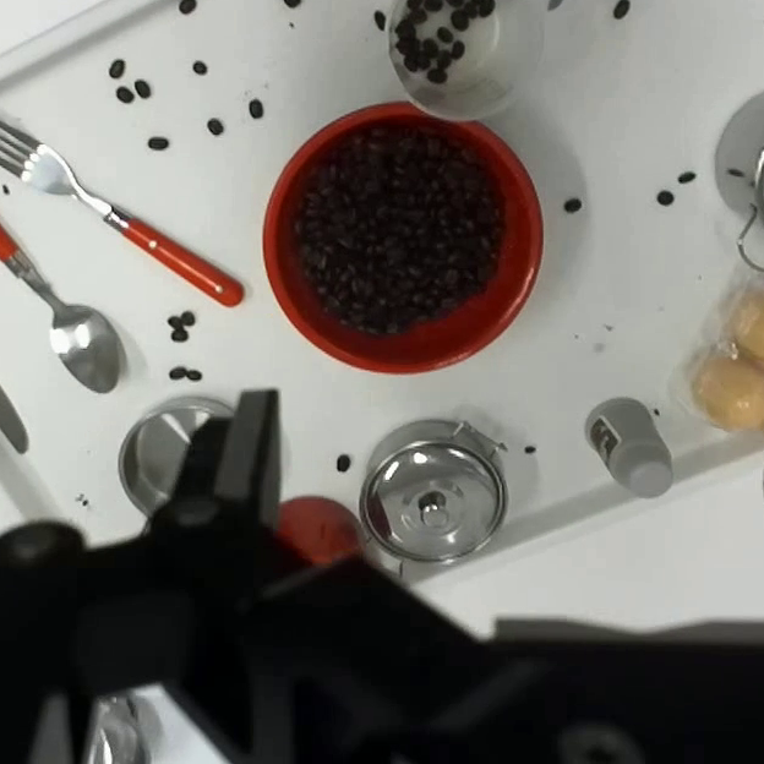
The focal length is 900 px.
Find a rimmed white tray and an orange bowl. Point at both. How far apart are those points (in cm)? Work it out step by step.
Rimmed white tray: pixel (644, 298), depth: about 58.0 cm
Orange bowl: pixel (468, 333), depth: about 54.3 cm
Gap in the image plane: about 12.1 cm
Depth gap = 58.0 - 54.3 = 3.7 cm
Total distance = sqrt(gap in the image plane^2 + depth gap^2) = sqrt(12.1^2 + 3.7^2) = 12.7 cm
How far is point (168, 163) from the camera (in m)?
0.560
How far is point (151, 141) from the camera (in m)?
0.553
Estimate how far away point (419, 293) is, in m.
0.563
